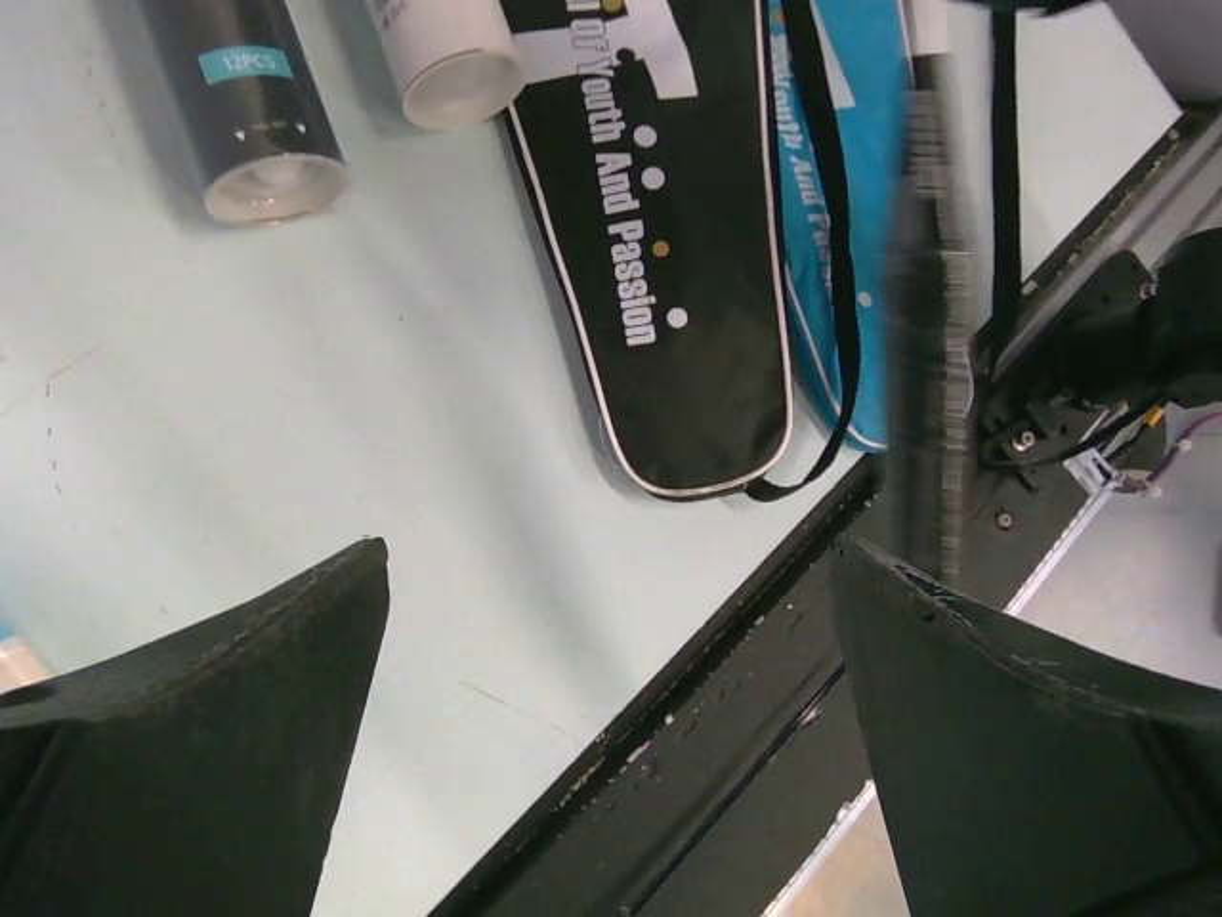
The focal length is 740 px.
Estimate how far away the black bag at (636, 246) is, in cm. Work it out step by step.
Actual size ≈ 12.9 cm
Edge pixels: (550, 253), (779, 237)
Apparent size = sqrt((779 - 550)^2 + (253 - 237)^2) = 230 px
Depth = focal length * actual size / apparent size = 740 * 12.9 / 230 = 41.5 cm
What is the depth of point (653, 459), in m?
0.397
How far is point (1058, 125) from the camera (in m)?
0.546
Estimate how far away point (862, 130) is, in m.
0.474
